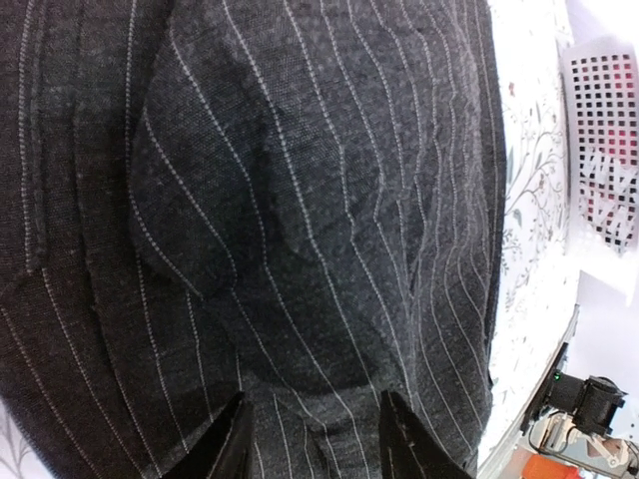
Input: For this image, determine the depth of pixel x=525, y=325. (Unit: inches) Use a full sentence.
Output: Pixel x=525, y=325 appears at a camera distance of 11.6 in.
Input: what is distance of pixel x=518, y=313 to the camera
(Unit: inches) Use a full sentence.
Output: The distance between the lens and pixel x=518, y=313 is 10.7 in.
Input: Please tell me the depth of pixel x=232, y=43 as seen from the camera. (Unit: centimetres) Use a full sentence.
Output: The camera sees pixel x=232, y=43 at a depth of 6.0 cm.
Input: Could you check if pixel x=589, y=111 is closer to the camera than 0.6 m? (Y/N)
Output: Y.
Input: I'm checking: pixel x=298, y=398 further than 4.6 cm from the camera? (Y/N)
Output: Y.
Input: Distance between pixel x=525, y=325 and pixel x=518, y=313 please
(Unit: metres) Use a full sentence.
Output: From pixel x=525, y=325 to pixel x=518, y=313 it is 0.042 m.
